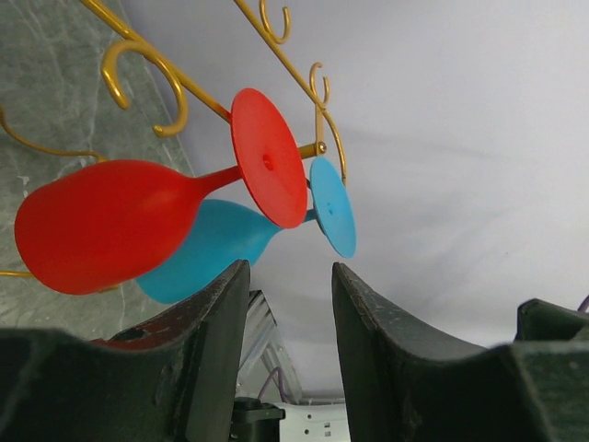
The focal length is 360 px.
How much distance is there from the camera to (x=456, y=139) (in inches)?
20.48

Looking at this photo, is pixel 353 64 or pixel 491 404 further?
pixel 353 64

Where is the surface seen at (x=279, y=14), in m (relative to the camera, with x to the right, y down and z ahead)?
(-0.021, -0.311, 0.533)

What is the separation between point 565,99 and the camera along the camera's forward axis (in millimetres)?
466

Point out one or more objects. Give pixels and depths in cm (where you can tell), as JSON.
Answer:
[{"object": "blue wine glass", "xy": [216, 244]}, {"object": "gold rack", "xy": [147, 55], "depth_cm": 12.9}, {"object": "red wine glass", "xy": [110, 221]}]

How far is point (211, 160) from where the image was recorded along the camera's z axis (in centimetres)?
67.4

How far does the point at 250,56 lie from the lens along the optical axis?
0.57 meters

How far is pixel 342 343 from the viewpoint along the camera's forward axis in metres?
0.12

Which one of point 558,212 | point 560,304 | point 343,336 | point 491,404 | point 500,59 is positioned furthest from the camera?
point 560,304

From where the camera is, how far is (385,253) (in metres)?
0.63

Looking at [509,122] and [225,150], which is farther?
[225,150]

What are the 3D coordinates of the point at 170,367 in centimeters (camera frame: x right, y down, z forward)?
(-2.1, 2.4, 6.1)

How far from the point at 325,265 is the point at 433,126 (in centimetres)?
30.9

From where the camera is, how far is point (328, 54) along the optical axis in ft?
1.75

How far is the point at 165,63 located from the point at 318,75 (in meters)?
0.45

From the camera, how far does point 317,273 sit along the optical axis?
0.70 metres

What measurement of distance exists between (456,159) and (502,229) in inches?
5.23

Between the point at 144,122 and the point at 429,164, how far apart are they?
44.8 centimetres
